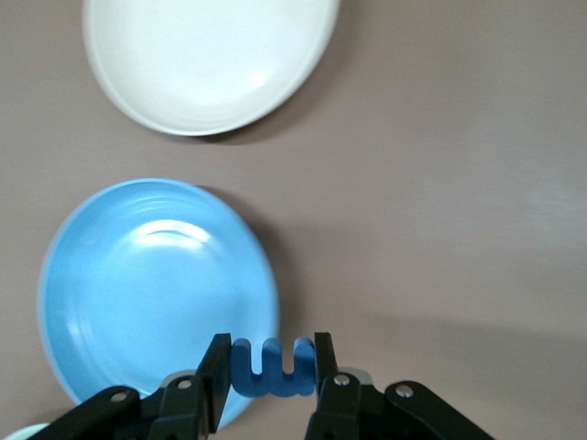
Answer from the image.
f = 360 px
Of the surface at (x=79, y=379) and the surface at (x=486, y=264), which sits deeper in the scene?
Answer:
The surface at (x=79, y=379) is farther.
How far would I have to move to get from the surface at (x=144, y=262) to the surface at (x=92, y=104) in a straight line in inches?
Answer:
Best guess: 6.0 inches.
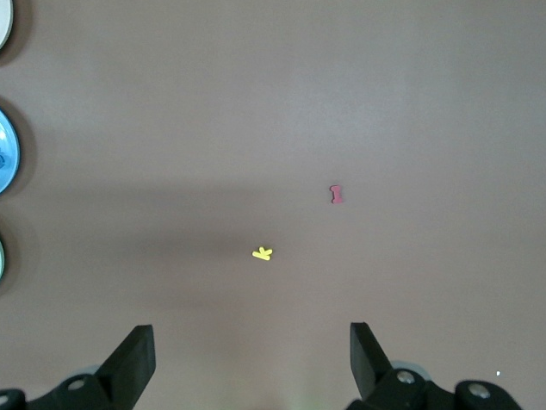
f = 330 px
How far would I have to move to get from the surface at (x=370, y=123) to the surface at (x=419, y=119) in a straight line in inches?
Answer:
Best guess: 3.3 inches.
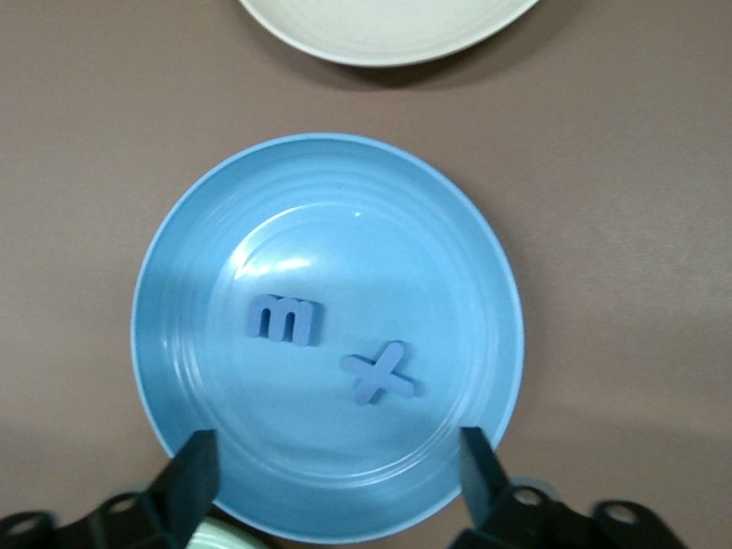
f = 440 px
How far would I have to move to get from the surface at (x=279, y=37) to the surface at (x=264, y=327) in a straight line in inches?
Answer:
Best guess: 6.1 inches.
